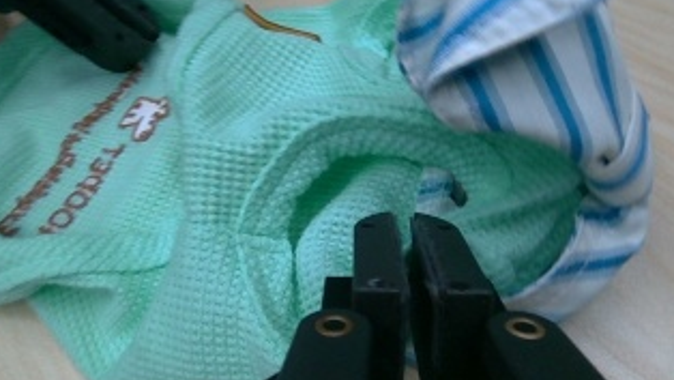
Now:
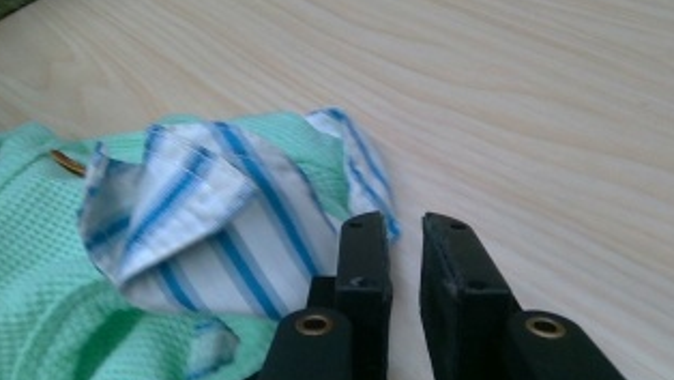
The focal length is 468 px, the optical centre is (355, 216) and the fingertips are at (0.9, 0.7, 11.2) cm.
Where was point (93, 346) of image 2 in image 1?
[313, 194]
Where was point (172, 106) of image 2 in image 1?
out of view
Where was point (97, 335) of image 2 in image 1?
[318, 183]
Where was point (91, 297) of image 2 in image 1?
[323, 138]
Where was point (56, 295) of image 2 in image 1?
[291, 130]
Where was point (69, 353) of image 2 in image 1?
[293, 196]
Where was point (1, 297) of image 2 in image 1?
[233, 128]
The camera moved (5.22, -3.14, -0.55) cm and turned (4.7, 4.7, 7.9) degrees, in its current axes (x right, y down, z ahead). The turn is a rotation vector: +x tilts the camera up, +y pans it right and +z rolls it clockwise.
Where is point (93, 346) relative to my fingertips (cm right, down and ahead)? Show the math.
Match in image 1: (313, 194)
Lens distortion: small
Corrected for the turn = (313, 194) rotated by (-4.7, -4.7, -7.9) degrees = (274, 241)
Parallax in x = 274 - 93 = 181 px
Pixels from centre = 274 - 355 = -81 px
Depth = (focal length * move right - pixels from centre * move ahead) / parallax = (468 * 5.22 - (-81) * (-0.55)) / 181 = (2442.96 - 44.55) / 181 = 2398.41 / 181 = 13.3 cm
Right of the camera = (x - centre x) * depth / focal length = (93 - 355) * 13.3 / 468 = -7.4 cm
Down from the camera = (y - centre y) * depth / focal length = (346 - 216) * 13.3 / 468 = 3.7 cm
Offset = (right, down, depth) - fingertips = (-7.4, 3.7, 13.3) - (0.9, 0.7, 11.2) = (-8.3, 3.0, 2.1) cm
Between the fingers? no
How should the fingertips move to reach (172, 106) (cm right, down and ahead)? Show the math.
Match in image 1: out of view, so can't triangulate
Depth ≈ 22.4 cm
Right of the camera = (x - centre x) * depth / focal length = (172 - 355) * 22.4 / 468 = -8.8 cm
Down from the camera = (y - centre y) * depth / focal length = (106 - 216) * 22.4 / 468 = -5.3 cm
Offset = (right, down, depth) - fingertips = (-8.8, -5.3, 22.4) - (0.9, 0.7, 11.2) = (-9.7, -6.0, 11.2) cm
Between the fingers? no
